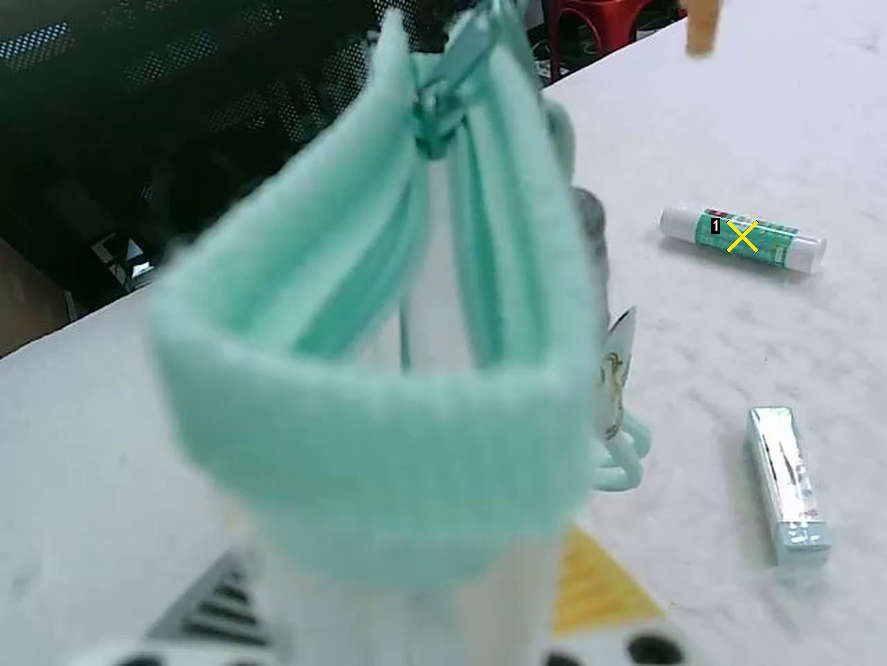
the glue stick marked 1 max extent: 8.2 centimeters
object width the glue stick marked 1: 1.9 centimeters
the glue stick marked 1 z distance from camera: 31.3 centimeters
